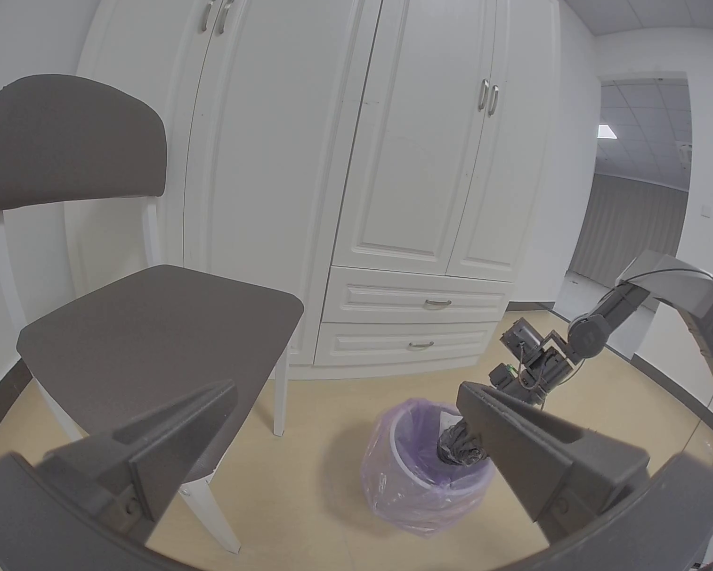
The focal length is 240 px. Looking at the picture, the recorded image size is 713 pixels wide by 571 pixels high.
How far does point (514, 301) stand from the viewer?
1.86 m

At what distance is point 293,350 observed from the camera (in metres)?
0.77

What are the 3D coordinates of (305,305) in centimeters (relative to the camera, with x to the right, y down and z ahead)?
(-14.9, 6.0, 70.8)

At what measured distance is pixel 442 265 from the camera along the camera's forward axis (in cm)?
79.2

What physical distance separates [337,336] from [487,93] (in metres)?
0.92

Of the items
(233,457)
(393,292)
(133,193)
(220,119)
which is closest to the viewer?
(133,193)

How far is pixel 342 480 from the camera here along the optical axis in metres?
0.54

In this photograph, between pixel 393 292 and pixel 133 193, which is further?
pixel 393 292

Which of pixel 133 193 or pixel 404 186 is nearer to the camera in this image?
pixel 133 193

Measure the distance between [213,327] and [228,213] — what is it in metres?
0.34

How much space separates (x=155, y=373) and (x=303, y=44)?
2.329 feet

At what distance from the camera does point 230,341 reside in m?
0.31

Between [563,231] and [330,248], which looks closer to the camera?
[330,248]

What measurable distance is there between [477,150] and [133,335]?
931 millimetres

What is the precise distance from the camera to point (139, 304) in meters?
0.31

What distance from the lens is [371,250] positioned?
2.279 ft

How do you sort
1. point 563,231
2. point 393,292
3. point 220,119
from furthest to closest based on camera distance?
1. point 563,231
2. point 393,292
3. point 220,119

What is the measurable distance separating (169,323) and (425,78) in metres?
0.81

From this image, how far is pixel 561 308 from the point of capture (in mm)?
2241

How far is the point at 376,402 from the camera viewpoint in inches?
32.22

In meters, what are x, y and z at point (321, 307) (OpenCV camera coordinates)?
(-0.104, 0.065, 0.725)

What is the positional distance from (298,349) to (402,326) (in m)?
0.36

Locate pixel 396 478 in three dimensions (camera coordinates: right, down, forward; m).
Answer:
(0.074, 0.349, 0.376)
